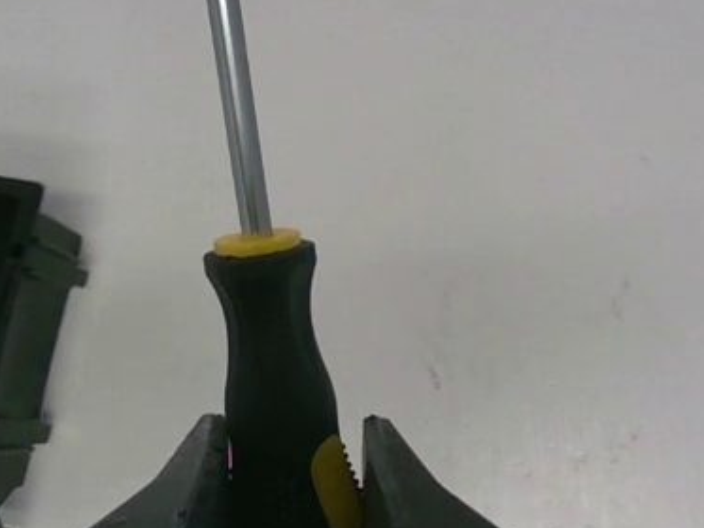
How far away from the viewer does the screwdriver @ (268, 346) sit? [millimeters] Roughly is fine. Answer: Roughly 125 millimetres.
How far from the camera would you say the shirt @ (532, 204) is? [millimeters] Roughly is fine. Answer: I'd need a view that shows the shirt, and this one doesn't.
Quick one: depth of the spot at pixel (442, 197)? [millimeters] Roughly is fine. Answer: The spot at pixel (442, 197) sits about 452 millimetres away.
